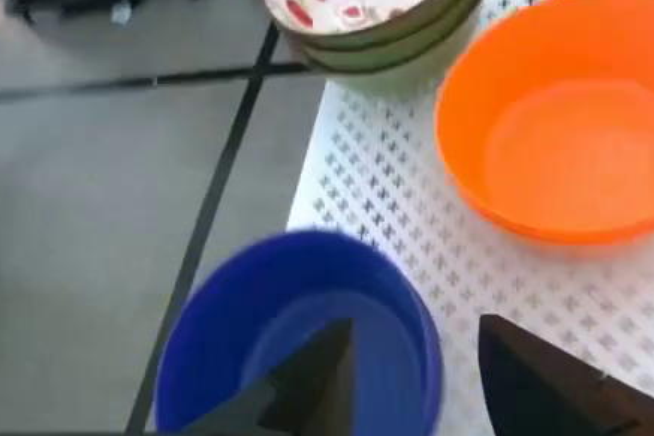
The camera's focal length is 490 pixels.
| left or right from the gripper to the blue bowl at (307, 279) | Left |
| the orange mini bowl at (597, 107) in-plane gripper correction | Right by 10.0 cm, up by 4.3 cm |
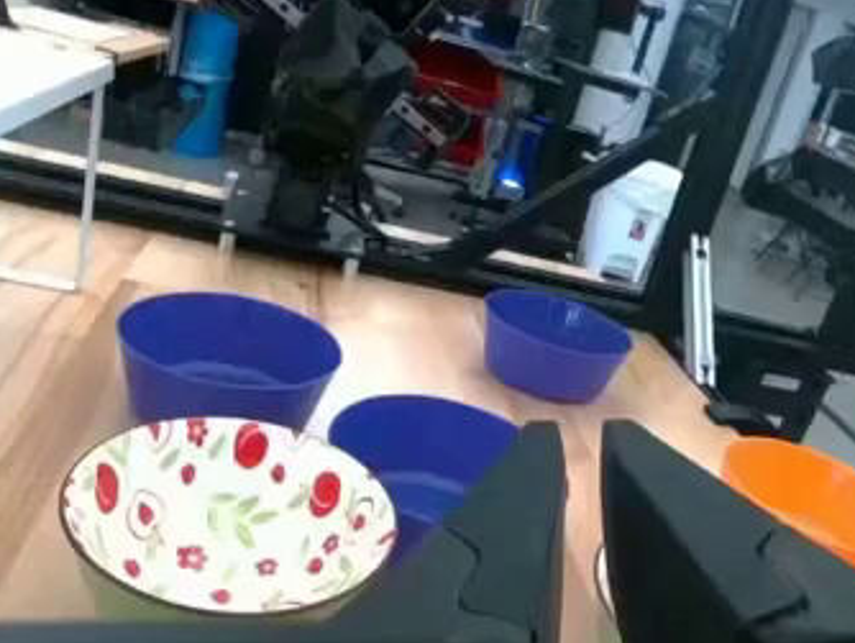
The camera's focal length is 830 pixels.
| left or right from the gripper to the patterned bowl at (229, 518) | Left |
| the orange bowl at (820, 495) in-plane gripper correction | Right by 16.6 cm, down by 20.0 cm |
